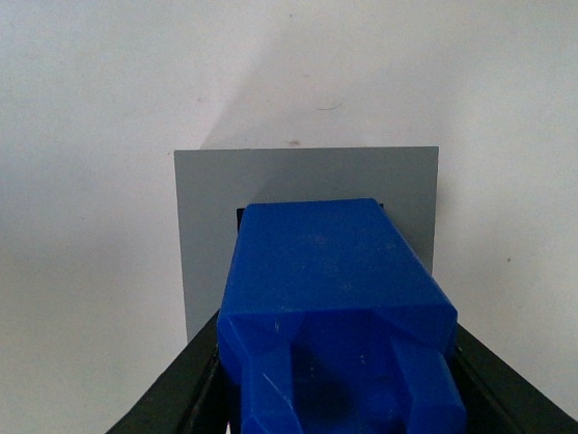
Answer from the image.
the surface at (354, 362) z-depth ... 73 millimeters.
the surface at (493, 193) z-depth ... 243 millimeters.
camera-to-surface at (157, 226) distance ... 219 millimeters.
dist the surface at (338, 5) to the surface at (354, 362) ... 197 millimeters.
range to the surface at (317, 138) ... 223 millimeters.
